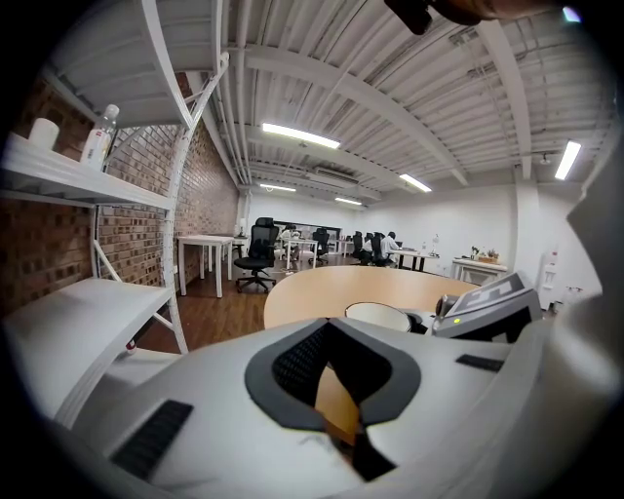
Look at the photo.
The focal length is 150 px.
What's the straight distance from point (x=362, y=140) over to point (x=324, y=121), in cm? 82.9 centimetres.
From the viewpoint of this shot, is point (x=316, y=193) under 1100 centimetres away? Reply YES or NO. YES.
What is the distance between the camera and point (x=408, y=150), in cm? 235.8 centimetres.
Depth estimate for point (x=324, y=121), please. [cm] 196.0 centimetres.
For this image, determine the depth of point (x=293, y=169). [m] 3.671 metres.
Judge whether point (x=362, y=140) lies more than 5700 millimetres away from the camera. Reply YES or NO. NO.
